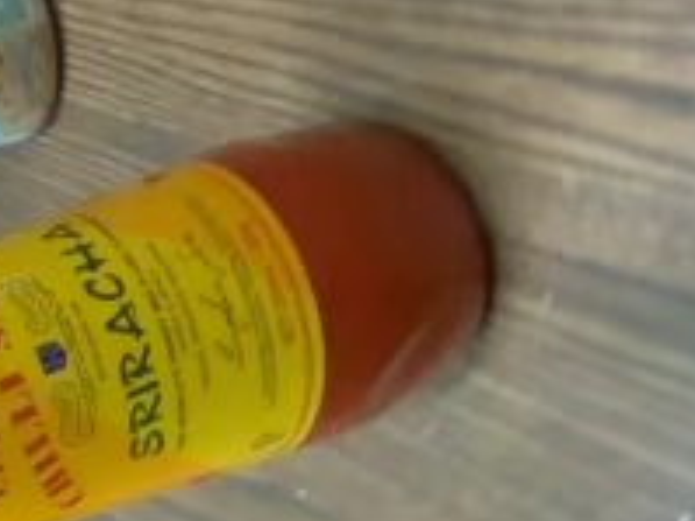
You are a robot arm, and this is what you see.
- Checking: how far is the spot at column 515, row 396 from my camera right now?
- Its depth is about 9.6 in.
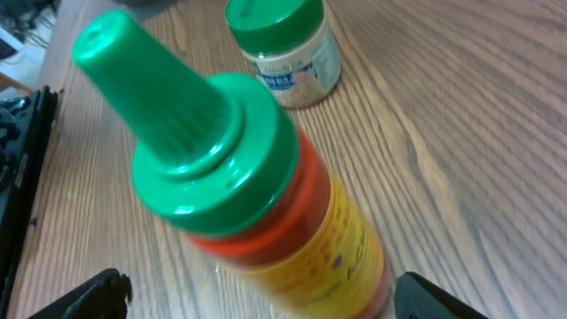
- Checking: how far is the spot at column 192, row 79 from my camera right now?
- Its depth is about 2.6 in.
